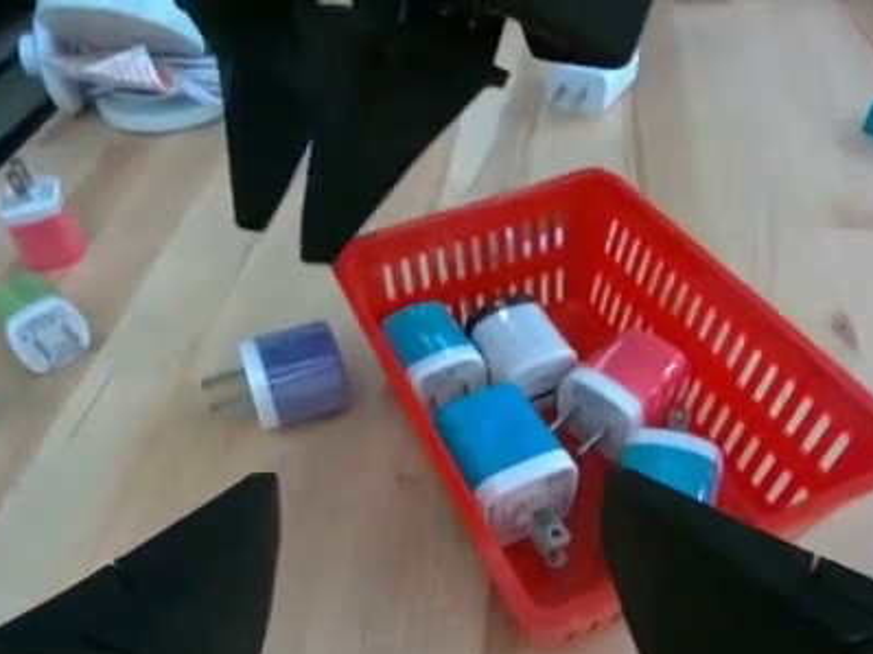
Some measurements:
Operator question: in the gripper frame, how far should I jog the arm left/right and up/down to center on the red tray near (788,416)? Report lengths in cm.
10.3cm right, 2.4cm down.
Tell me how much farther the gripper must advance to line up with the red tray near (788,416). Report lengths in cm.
About 9.2cm.
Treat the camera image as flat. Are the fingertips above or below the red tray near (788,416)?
Below.
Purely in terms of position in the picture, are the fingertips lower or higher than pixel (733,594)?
Higher.
